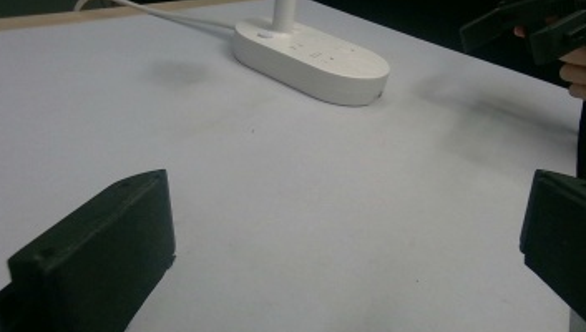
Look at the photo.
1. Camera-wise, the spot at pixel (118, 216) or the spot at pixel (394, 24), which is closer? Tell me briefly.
The spot at pixel (118, 216) is nearer the lens.
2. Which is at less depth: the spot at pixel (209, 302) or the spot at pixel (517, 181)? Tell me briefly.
The spot at pixel (209, 302), by the look of it.
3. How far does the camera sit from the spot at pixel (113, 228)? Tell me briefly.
The depth is 6.6 cm.
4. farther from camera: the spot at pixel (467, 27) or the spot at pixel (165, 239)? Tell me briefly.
Probably the spot at pixel (467, 27).
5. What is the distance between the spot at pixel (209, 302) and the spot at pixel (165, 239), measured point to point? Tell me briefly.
Straight line: 9.7 cm.
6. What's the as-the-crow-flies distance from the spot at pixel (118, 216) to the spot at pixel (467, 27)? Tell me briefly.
They're about 34.4 cm apart.
